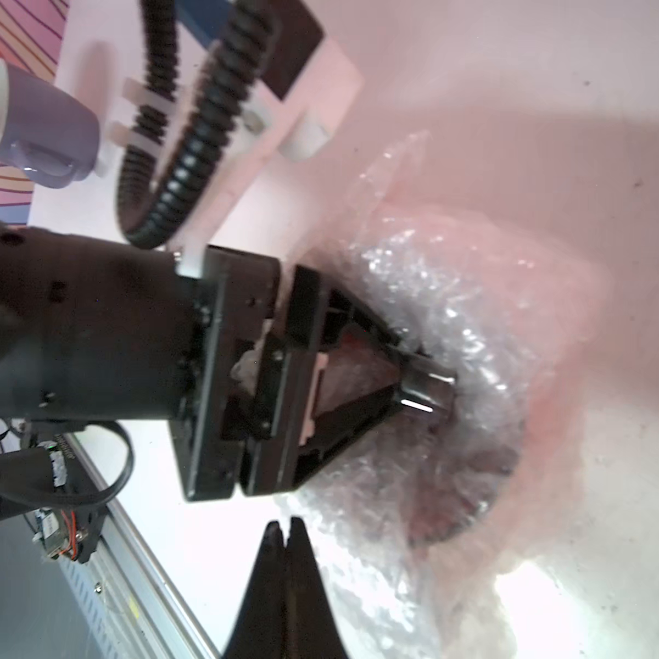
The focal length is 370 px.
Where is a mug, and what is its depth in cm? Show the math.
Pixel: (38, 129)
Edges: (15, 166), (56, 87)
Apparent span = √((56 − 15)² + (166 − 87)²) = 89 px
Real span ≈ 8.5 cm
Distance from the camera = focal length × real span ÷ apparent span = 370 × 8.5 ÷ 89 = 35.3 cm
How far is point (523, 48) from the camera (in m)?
0.172
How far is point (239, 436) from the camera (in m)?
0.112
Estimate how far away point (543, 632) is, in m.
0.160
